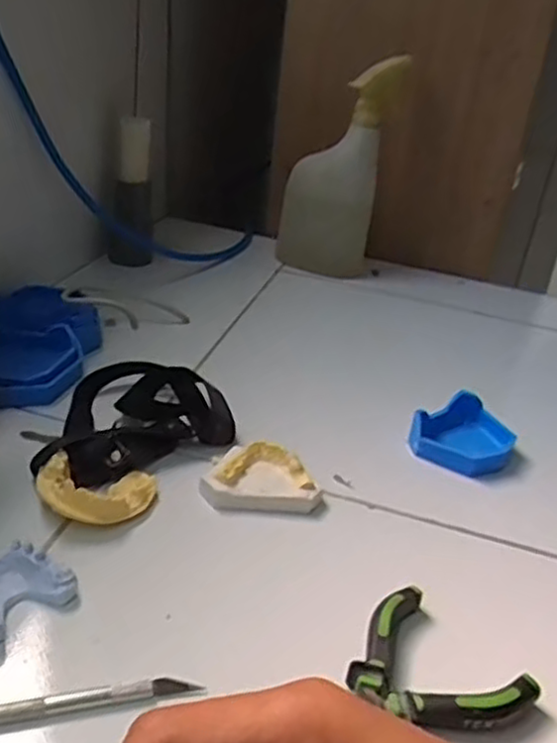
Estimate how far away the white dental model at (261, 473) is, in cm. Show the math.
Edge pixels: (199, 484), (322, 492)
Actual size ≈ 8.2 cm
Size in pixels = √((322 - 199)² + (492 - 484)²) = 123 px
Focal length ≈ 730 px
Distance = focal length · actual size / size in pixels = 730 · 8.2 / 123 = 48.7 cm
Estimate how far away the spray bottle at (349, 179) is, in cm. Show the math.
Edge pixels: (386, 58), (335, 278)
Actual size ≈ 26.1 cm
Size in pixels = √((386 - 335)² + (278 - 58)²) = 226 px
Distance = focal length · actual size / size in pixels = 730 · 26.1 / 226 = 84.3 cm
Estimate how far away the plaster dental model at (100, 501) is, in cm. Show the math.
Edge pixels: (37, 476), (151, 506)
Actual size ≈ 7.4 cm
Size in pixels = √((151 - 37)² + (506 - 476)²) = 118 px
Distance = focal length · actual size / size in pixels = 730 · 7.4 / 118 = 45.8 cm
